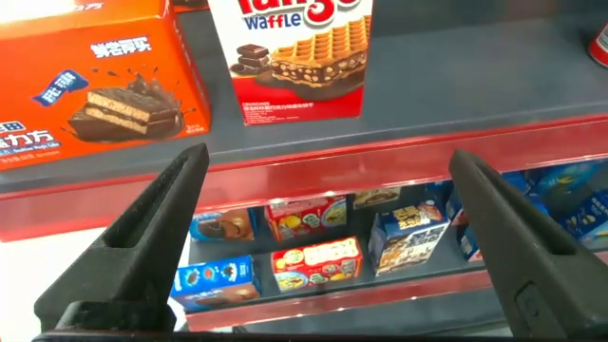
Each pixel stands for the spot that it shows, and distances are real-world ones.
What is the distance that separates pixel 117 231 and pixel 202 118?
17.4 cm

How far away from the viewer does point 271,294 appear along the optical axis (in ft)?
1.819

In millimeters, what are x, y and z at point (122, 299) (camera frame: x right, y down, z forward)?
(-40, 28, 67)

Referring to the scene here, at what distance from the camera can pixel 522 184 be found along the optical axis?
0.545 m

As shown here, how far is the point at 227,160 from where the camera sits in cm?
24.2

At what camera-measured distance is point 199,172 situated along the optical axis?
0.379 ft

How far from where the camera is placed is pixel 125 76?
204 millimetres

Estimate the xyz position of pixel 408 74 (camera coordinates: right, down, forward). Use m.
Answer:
(0.094, -0.089, 0.280)

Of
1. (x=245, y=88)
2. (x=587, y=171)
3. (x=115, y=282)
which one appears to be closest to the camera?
(x=115, y=282)

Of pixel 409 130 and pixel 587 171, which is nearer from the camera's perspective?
pixel 409 130

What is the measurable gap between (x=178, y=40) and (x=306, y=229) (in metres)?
0.460

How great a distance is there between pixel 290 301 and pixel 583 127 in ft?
1.554

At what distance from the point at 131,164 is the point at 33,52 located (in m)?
0.090

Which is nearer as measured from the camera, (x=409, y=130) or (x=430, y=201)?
(x=409, y=130)

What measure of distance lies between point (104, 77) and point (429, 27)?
11.97 inches

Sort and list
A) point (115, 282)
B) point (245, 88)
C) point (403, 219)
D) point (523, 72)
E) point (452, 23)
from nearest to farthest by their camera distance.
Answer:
point (115, 282)
point (245, 88)
point (523, 72)
point (452, 23)
point (403, 219)

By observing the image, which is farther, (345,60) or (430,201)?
(430,201)

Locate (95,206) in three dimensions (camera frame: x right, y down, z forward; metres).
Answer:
(-0.164, 0.026, 0.242)

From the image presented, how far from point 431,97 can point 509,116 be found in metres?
0.061

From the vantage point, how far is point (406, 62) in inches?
11.46

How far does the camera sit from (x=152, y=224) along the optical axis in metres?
0.084

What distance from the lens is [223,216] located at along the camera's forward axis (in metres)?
0.575

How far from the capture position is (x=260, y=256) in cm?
60.1
